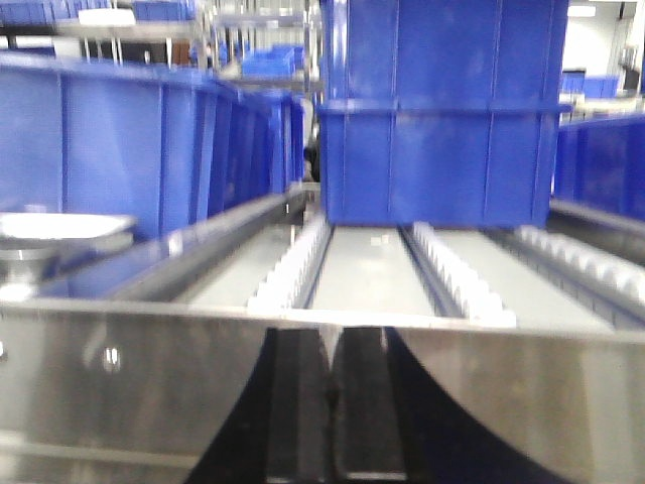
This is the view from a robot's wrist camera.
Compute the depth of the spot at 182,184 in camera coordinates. 52.6 centimetres
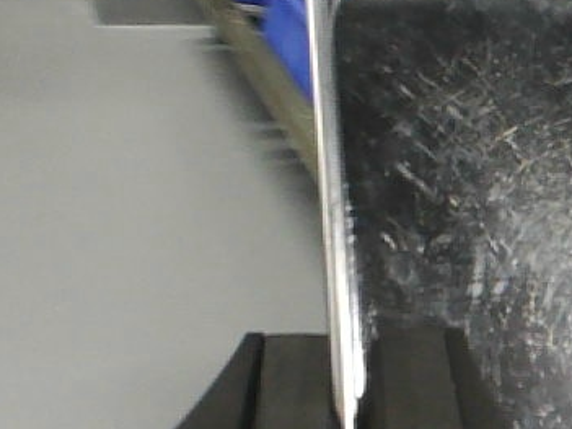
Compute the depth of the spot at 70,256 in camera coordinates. 161.7 centimetres
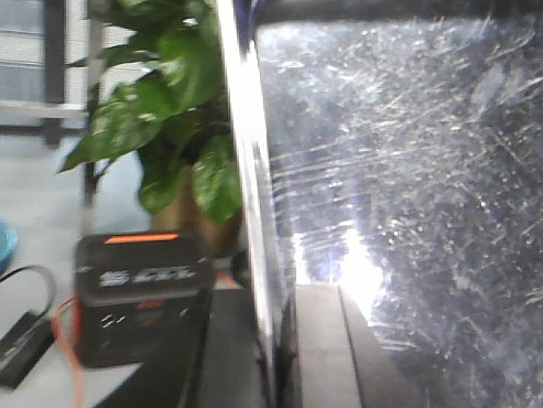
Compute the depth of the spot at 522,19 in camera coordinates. 18.0 centimetres
